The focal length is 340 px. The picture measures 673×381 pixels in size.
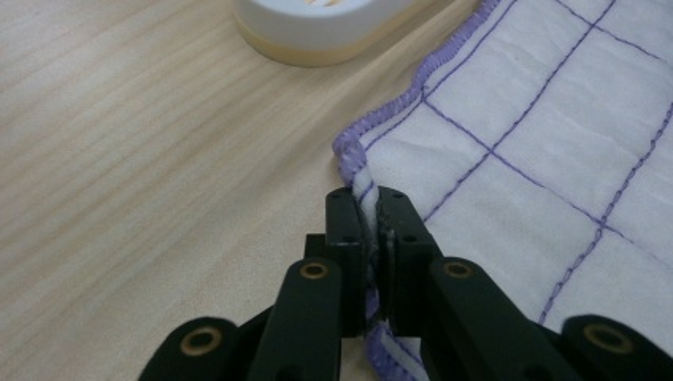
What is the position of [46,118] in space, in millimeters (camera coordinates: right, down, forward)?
(-105, -26, 125)

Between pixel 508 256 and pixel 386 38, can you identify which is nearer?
pixel 508 256

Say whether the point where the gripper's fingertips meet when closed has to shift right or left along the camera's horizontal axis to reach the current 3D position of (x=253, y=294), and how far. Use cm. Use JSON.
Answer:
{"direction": "left", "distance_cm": 3.5}

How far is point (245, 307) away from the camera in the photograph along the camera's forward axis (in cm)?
10.2

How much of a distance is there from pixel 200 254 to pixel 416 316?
0.069 metres

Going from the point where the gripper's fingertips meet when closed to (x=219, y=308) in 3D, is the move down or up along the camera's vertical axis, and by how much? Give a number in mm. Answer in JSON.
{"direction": "down", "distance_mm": 29}

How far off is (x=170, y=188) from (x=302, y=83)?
0.207 feet

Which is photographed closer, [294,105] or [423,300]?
[423,300]

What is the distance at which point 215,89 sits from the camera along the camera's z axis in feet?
0.438

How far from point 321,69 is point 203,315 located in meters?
0.100

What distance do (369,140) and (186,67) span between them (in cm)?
7.9

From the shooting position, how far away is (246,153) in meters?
0.123

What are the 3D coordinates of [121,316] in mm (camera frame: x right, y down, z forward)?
(-62, 37, 99)

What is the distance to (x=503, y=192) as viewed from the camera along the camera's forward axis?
121 mm

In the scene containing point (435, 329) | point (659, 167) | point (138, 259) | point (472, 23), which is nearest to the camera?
point (435, 329)

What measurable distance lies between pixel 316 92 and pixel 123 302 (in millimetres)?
97

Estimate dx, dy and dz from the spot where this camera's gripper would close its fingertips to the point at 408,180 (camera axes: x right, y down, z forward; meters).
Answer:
(0.015, -0.010, 0.009)

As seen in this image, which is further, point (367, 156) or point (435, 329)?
point (367, 156)

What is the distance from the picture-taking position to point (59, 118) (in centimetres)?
12.5

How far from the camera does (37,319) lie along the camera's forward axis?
0.098m

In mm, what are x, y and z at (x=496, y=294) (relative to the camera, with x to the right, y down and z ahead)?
(29, 19, 61)

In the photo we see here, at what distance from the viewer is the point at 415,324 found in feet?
0.247

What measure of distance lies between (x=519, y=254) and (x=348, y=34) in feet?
0.327

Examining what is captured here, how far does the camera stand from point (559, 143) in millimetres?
130

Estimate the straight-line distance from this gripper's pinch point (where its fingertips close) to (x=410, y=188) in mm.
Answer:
19

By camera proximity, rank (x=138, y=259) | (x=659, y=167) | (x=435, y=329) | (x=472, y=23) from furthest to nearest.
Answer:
(x=472, y=23) > (x=659, y=167) > (x=138, y=259) > (x=435, y=329)

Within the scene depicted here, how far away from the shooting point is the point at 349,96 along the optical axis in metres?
0.135
